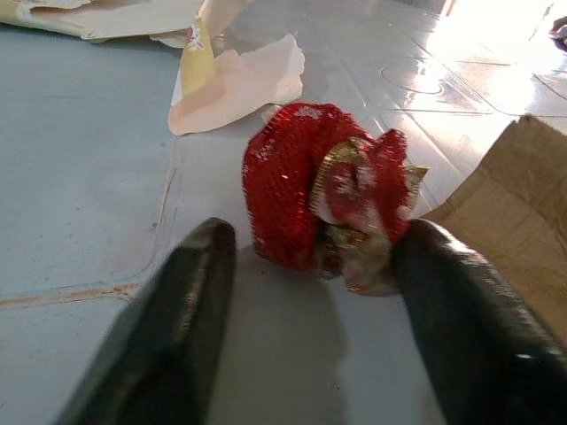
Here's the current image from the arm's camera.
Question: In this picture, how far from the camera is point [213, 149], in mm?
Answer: 147 mm

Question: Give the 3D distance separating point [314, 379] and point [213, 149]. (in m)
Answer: 0.097 m

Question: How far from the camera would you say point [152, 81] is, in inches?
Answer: 7.0 in

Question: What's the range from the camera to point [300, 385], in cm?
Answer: 8.2 cm

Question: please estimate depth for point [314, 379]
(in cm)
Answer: 8.4 cm

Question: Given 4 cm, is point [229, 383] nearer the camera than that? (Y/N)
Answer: N

